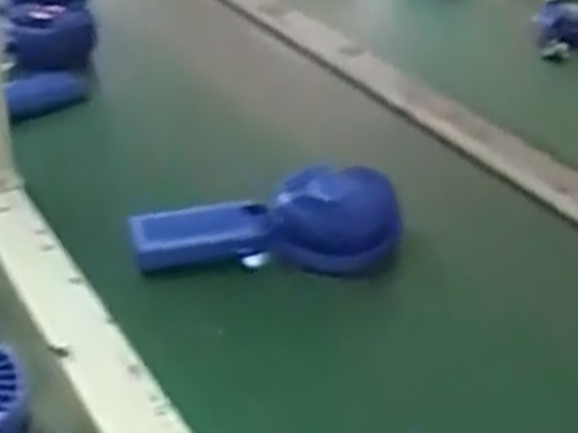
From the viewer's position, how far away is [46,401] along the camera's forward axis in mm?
519

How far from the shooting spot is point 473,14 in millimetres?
1275

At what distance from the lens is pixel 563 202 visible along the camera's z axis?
74.1 cm

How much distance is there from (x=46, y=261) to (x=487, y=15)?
0.80 metres

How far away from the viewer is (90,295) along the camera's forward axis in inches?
23.32

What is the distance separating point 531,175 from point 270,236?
242mm

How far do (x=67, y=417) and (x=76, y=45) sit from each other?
52.3 centimetres

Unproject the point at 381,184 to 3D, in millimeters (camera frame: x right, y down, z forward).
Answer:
(62, -22, 665)

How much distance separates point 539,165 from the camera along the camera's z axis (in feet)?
2.57

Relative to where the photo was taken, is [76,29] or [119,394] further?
[76,29]

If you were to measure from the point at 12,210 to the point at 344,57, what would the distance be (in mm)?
442

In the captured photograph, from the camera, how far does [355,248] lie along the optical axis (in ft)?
2.13

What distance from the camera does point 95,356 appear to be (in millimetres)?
553

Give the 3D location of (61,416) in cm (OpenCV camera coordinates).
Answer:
(-11.9, 10.4, 50.8)

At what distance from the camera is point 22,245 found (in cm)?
64.9

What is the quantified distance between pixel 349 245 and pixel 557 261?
167 millimetres

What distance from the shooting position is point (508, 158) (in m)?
0.79

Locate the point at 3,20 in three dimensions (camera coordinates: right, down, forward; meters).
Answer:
(-0.266, -0.182, 0.908)

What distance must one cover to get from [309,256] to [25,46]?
41.0 centimetres
